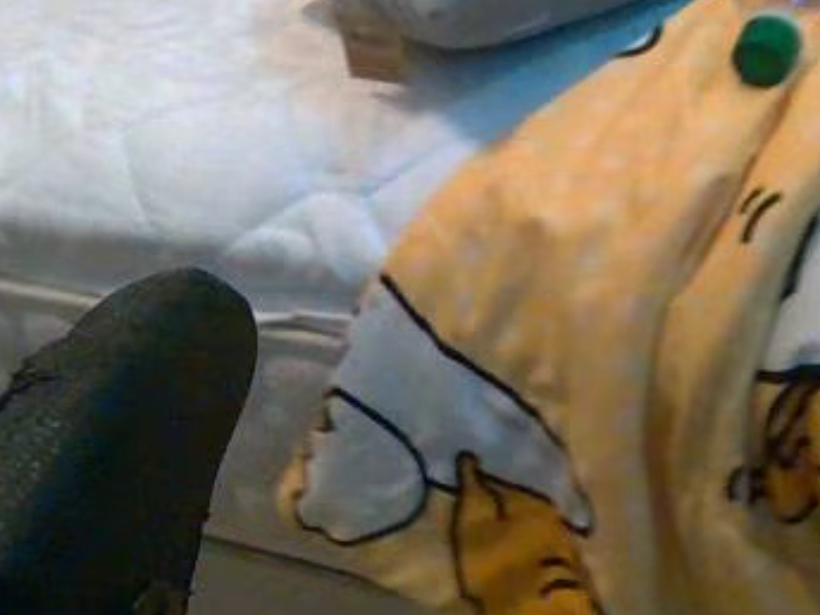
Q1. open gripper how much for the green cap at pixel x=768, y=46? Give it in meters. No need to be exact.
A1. ~0.03 meters

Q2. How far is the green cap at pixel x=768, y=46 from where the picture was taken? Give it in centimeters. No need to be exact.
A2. ~45 centimeters

